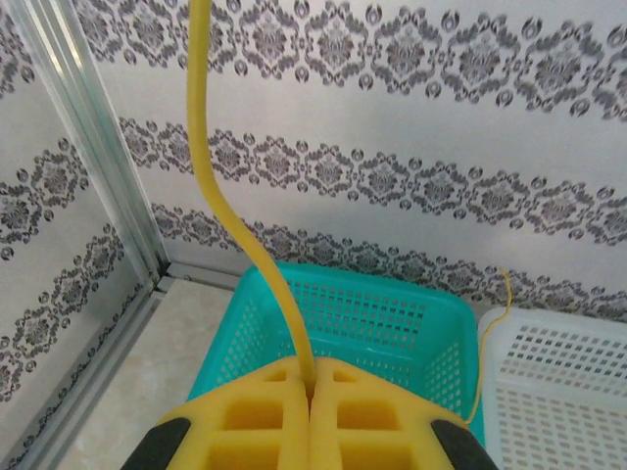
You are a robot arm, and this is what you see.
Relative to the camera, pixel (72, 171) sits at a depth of 44.2 centimetres.
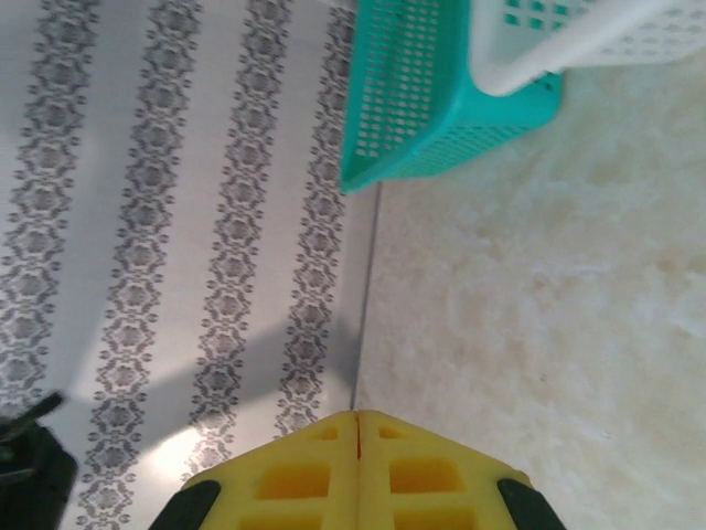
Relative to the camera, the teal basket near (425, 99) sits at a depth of 50.5 centimetres.
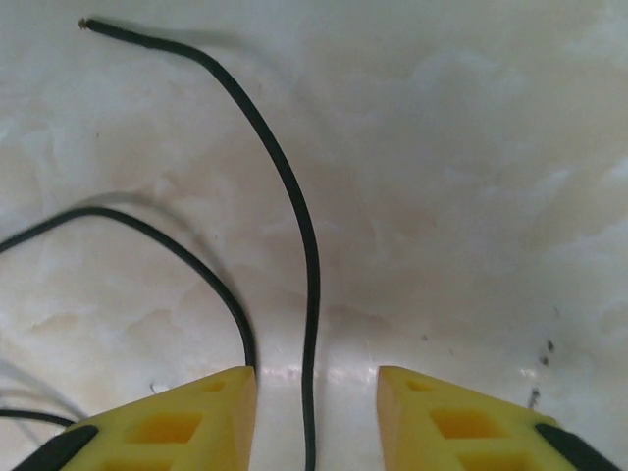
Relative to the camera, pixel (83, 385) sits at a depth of 13.8 centimetres.
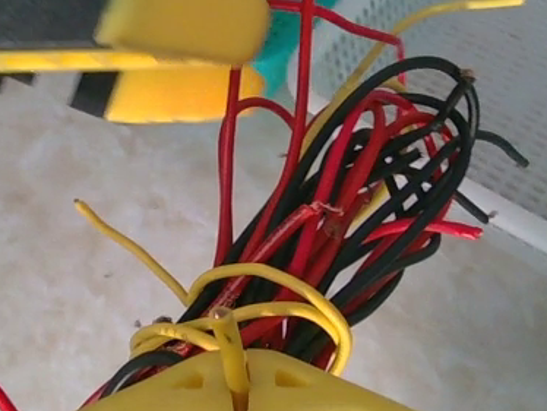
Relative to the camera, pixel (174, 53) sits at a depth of 11.3 centimetres.
